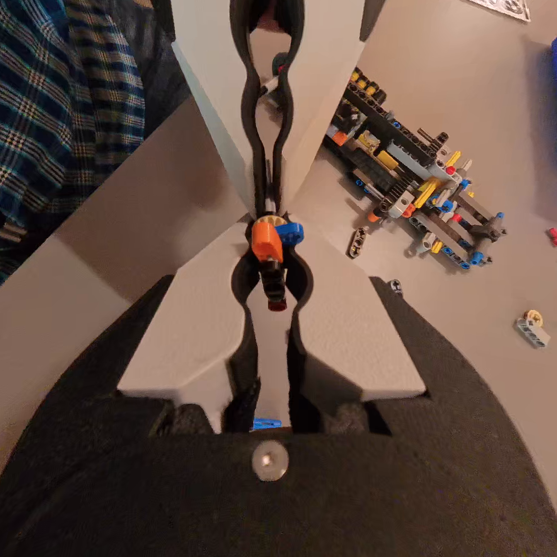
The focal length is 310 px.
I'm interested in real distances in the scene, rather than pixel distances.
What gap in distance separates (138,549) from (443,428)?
0.171ft

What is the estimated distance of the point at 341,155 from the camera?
227 millimetres

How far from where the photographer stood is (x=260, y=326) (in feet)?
0.632

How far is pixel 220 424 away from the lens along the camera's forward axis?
17.3 cm

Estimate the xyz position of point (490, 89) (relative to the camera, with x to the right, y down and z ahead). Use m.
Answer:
(0.208, -0.186, 0.290)

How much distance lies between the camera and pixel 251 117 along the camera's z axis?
104 mm

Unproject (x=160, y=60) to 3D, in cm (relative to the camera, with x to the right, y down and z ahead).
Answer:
(-12.5, -23.1, 30.4)

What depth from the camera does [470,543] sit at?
4.6 centimetres

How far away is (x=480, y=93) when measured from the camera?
0.285m

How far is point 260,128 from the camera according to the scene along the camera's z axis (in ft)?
0.727

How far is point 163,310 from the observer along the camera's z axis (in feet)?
0.270

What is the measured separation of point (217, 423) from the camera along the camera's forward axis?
168mm

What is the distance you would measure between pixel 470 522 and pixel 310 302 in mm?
50

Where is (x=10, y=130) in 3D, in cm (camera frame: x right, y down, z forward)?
(-13.7, -7.6, 14.9)

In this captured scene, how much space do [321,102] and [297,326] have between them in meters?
0.072
